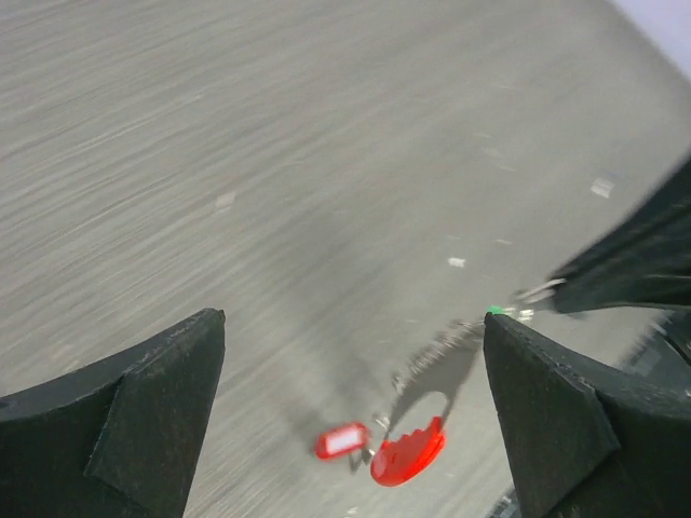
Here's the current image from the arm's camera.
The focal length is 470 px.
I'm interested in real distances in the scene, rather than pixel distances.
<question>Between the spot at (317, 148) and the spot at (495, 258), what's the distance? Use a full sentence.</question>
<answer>In the real scene, the spot at (317, 148) and the spot at (495, 258) are separated by 22.2 centimetres, point to point.</answer>
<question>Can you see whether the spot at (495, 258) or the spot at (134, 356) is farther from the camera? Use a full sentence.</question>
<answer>When the spot at (495, 258) and the spot at (134, 356) are compared by camera distance, the farther is the spot at (495, 258).</answer>
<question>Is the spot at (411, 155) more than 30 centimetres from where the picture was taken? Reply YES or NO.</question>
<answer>YES.</answer>
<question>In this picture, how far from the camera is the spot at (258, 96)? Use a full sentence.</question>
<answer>From the lens, the spot at (258, 96) is about 50.6 centimetres away.</answer>
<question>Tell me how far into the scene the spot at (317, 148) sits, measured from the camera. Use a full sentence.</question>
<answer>From the lens, the spot at (317, 148) is about 49.7 centimetres away.</answer>
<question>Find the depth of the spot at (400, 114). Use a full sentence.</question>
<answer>In this image, the depth of the spot at (400, 114) is roughly 53.6 centimetres.</answer>
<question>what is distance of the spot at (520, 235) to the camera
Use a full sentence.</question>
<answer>Along the camera's viewing axis, the spot at (520, 235) is 51.0 centimetres out.</answer>
